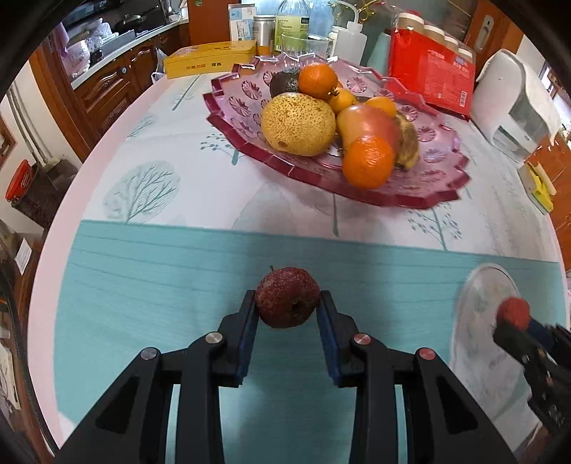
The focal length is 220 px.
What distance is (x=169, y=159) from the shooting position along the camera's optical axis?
8.29 inches

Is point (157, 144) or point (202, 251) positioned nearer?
point (202, 251)

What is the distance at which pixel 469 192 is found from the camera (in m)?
0.235

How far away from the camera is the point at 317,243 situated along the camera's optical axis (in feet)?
0.591

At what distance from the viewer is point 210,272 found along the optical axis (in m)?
0.163

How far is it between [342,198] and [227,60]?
35.9 centimetres

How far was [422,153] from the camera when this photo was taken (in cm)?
20.0

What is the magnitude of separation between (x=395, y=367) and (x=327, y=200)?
0.159 meters

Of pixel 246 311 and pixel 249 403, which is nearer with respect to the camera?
pixel 246 311

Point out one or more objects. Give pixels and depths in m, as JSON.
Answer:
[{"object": "pink tray", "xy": [421, 199], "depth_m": 0.119}, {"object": "darker fruit", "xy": [287, 298], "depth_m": 0.101}]

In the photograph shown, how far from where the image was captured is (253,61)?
205 millimetres

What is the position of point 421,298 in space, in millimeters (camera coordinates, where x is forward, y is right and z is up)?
(165, 124, -51)

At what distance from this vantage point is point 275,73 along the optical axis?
0.225 metres

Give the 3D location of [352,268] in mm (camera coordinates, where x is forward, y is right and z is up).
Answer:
(173, 56, -21)

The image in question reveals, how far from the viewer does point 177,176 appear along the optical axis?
0.658 feet

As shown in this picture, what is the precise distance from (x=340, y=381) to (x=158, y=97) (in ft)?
1.467

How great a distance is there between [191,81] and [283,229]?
1.193ft

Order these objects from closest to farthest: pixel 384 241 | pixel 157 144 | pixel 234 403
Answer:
1. pixel 234 403
2. pixel 384 241
3. pixel 157 144
